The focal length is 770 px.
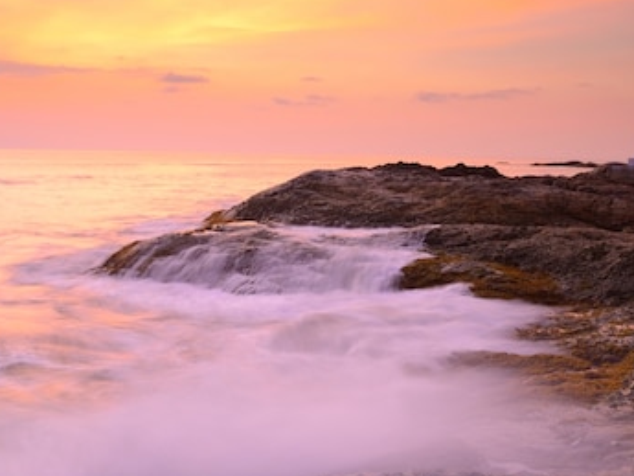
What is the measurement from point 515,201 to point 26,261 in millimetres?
10066

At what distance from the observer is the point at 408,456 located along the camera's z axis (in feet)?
16.0

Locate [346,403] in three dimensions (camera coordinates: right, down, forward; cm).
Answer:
(24, 131, 622)

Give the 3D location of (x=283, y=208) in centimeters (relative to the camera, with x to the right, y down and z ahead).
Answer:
(-63, -58, 1493)

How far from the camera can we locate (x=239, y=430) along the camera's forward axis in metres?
5.80

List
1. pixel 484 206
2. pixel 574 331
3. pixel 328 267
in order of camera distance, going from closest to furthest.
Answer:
pixel 574 331 → pixel 328 267 → pixel 484 206

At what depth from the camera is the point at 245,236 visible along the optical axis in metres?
12.3

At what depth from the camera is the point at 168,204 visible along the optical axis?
36.0 metres

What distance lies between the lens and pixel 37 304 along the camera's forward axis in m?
11.7

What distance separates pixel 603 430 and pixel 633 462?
539 mm

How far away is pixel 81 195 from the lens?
137 feet

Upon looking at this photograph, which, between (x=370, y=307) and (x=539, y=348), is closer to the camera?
(x=539, y=348)

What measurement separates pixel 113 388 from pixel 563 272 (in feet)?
17.2

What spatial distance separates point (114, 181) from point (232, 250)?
171ft

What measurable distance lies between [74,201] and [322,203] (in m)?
25.0

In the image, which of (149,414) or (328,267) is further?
(328,267)

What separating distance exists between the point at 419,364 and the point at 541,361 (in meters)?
1.12

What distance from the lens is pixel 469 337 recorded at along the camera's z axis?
7.68m

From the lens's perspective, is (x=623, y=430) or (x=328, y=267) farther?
(x=328, y=267)

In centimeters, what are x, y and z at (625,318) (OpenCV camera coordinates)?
(302, 79, 737)

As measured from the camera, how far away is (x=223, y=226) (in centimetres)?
1330

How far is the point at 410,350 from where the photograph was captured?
7568 mm

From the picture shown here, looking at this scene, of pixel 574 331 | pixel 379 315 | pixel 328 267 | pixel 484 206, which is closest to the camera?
pixel 574 331
